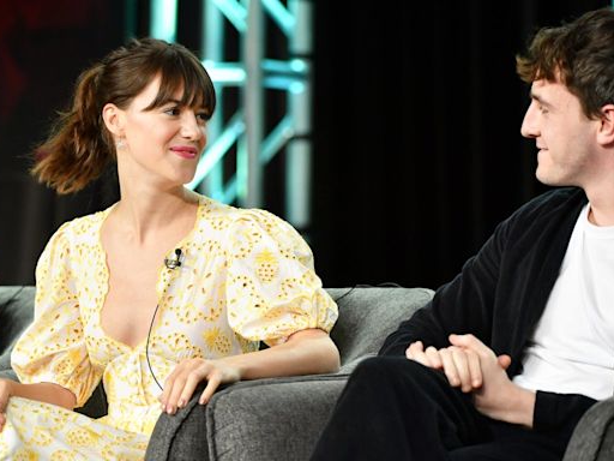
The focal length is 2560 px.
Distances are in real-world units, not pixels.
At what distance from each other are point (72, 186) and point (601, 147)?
1352mm

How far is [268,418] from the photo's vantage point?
3.95 m

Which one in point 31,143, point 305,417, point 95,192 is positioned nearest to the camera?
point 305,417

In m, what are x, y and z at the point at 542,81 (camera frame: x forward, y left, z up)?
(4.43, -0.41, 0.26)

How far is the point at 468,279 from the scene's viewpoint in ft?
15.4

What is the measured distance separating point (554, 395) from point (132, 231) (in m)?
1.31

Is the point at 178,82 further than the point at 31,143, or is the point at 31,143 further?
the point at 31,143

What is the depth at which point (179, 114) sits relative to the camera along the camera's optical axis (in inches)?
192

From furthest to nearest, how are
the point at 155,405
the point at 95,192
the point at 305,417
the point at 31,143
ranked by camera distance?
the point at 31,143, the point at 95,192, the point at 155,405, the point at 305,417

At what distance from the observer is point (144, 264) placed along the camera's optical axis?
503 cm

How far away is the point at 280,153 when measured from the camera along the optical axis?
1138 centimetres

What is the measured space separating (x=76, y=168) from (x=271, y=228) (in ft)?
1.89

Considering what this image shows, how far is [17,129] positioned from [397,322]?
6870 mm

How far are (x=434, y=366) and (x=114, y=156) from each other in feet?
4.53

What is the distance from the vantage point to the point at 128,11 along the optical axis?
11.6 metres

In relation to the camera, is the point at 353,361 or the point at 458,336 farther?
the point at 353,361

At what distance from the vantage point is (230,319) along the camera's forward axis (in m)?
4.73

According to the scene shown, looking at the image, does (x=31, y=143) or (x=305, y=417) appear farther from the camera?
(x=31, y=143)

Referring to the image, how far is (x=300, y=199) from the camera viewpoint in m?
11.3

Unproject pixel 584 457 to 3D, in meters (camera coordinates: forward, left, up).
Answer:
(3.32, -0.36, -0.29)

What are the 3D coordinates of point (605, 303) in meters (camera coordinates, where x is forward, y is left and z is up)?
(4.22, -0.49, -0.12)

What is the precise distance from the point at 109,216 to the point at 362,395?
1.78 m

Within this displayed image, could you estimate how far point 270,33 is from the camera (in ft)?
37.4
